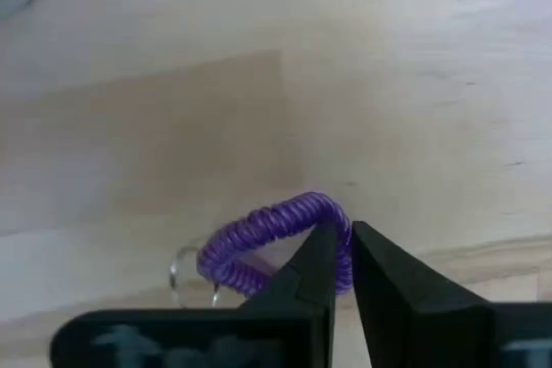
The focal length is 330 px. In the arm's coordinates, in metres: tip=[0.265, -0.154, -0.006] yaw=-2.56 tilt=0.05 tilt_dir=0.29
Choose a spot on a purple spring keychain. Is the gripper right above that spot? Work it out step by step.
Purple spring keychain: at (268, 240)
Spot straight below the gripper: (348, 235)
Error right in the image ≈ -0.026 m
Error up in the image ≈ 0.003 m
Image right, in the arm's axes = (cos(yaw), sin(yaw)) = (cos(-2.56), sin(-2.56)) = (-0.836, -0.549)
Image up, in the arm's axes = (-sin(yaw), cos(yaw)) = (0.549, -0.836)
Move = error right · image right + error up · image up = -0.026 · (-0.836, -0.549) + 0.003 · (0.549, -0.836) = (0.023, 0.012) m
Target = tip + move = (0.265, -0.154) + (0.023, 0.012) = (0.288, -0.142) m
Distance to move = √(0.023² + 0.012²) = 0.026 m
Lined up (within 0.02 m)? 0.026 ≥ 0.02, so no
